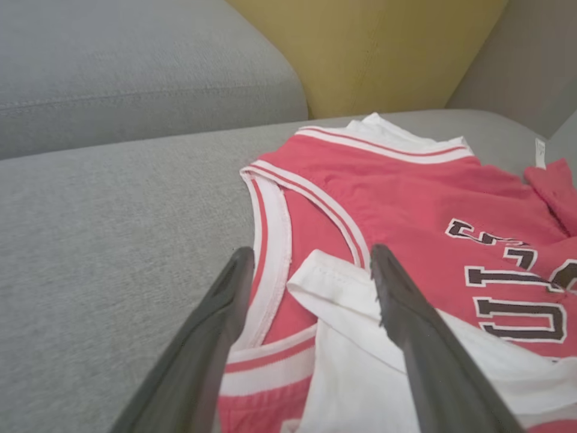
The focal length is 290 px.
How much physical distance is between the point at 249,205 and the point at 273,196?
0.018 m

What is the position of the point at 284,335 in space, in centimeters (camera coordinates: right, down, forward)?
(-0.2, 5.7, 13.9)

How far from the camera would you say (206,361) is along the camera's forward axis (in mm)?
66

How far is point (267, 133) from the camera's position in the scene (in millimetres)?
287

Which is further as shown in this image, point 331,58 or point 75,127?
point 331,58

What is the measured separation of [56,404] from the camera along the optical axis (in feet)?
0.365

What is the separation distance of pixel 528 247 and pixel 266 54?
1.562ft

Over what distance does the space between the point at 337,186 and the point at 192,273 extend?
0.390 ft

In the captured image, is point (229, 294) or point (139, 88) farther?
point (139, 88)

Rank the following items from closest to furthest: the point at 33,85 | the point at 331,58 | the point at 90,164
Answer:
the point at 90,164 → the point at 33,85 → the point at 331,58

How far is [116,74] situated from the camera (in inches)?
13.84

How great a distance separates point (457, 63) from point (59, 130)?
25.30 inches

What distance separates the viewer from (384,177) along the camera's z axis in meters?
0.233

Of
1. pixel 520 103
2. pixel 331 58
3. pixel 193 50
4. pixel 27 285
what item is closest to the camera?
pixel 27 285

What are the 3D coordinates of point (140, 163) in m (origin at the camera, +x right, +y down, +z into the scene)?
(-0.108, -0.039, 0.225)

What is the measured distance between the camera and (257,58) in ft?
1.570

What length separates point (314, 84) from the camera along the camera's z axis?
508mm

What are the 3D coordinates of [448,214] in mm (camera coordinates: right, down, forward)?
(121, -2, 214)

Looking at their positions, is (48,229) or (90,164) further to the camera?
(90,164)

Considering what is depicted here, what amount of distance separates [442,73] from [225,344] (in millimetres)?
637

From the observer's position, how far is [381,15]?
0.402 meters

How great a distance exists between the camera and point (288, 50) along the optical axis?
20.73 inches

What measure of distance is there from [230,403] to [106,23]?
1.552 ft
